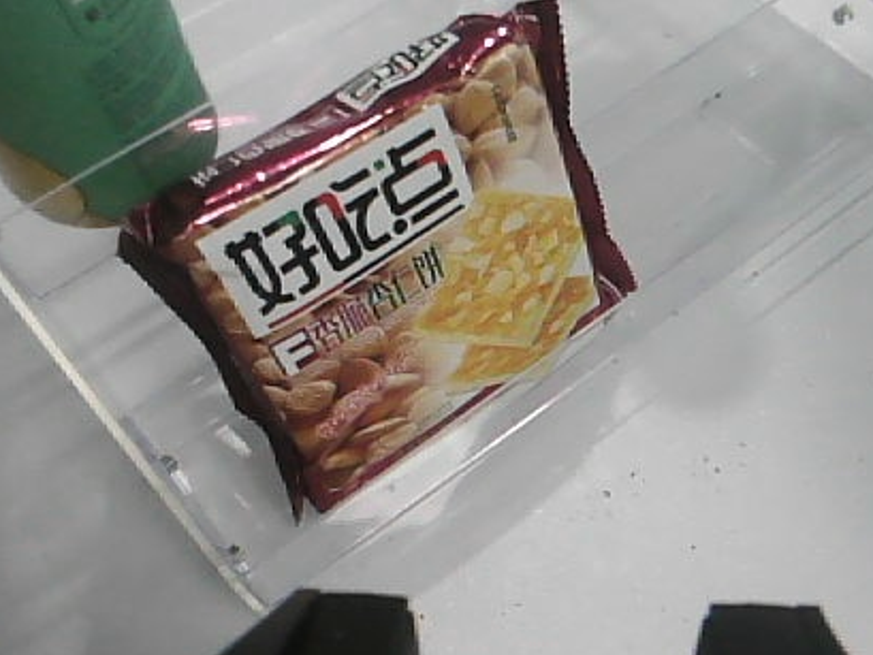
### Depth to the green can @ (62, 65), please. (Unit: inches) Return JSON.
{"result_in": 10.4}

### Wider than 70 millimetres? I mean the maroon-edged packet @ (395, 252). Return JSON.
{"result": true}

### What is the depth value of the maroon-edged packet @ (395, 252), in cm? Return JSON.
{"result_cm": 31.5}

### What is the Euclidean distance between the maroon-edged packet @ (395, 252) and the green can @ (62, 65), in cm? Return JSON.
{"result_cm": 9.8}

